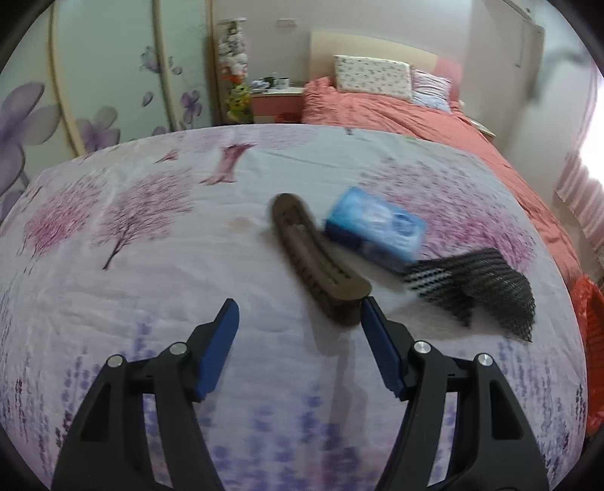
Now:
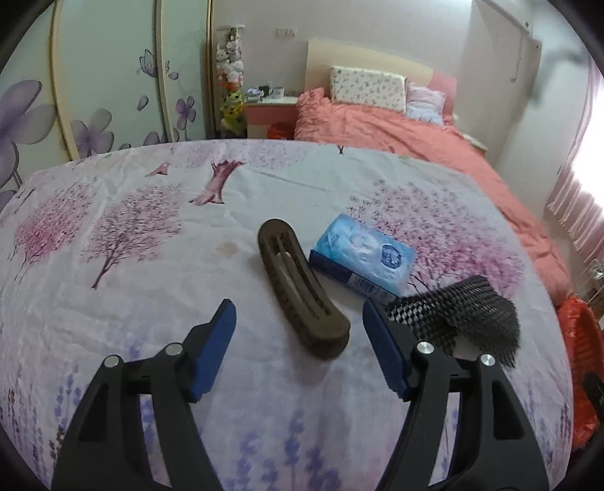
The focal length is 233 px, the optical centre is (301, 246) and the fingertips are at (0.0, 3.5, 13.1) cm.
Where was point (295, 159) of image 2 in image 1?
[303, 140]
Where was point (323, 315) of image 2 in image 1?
[343, 280]
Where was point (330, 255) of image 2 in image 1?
[343, 224]
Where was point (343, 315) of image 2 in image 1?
[363, 278]
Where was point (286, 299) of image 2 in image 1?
[303, 268]
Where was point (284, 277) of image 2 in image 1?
[298, 247]
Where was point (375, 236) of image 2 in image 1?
[387, 207]
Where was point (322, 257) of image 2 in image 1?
[336, 226]
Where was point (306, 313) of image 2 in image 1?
[324, 279]
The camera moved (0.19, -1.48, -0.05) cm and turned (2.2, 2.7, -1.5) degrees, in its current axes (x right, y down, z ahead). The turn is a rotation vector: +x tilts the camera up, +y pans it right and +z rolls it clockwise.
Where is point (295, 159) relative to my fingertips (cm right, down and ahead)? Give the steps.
Match in image 1: (303, 140)
Lens distortion: small
Without the rotation = (303, 140) rotated by (-2.2, -2.7, 1.5) degrees = (295, 151)
Disparity in y = 151 - 159 = -8 px, too small to triangulate
Depth ≈ 29.8 cm
Right of the camera ≈ -0.9 cm
Down from the camera ≈ -11.8 cm
Offset = (right, down, depth) - fingertips = (-0.9, -11.8, 29.8) - (0.0, 3.5, 13.1) = (-0.9, -15.3, 16.7) cm
Is that point where the fingertips would close? no
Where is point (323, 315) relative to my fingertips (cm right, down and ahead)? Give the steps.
Match in image 1: (343, 280)
Lens distortion: too large to triangulate
Depth ≈ 13.8 cm
Right of the camera = (x - centre x) · depth / focal length = (323 - 301) · 13.8 / 233 = 1.3 cm
Down from the camera = (y - centre y) · depth / focal length = (315 - 246) · 13.8 / 233 = 4.1 cm
Offset = (right, down, depth) - fingertips = (1.3, 4.1, 13.8) - (0.0, 3.5, 13.1) = (1.3, 0.6, 0.7) cm
Is that point where the fingertips would close? maybe
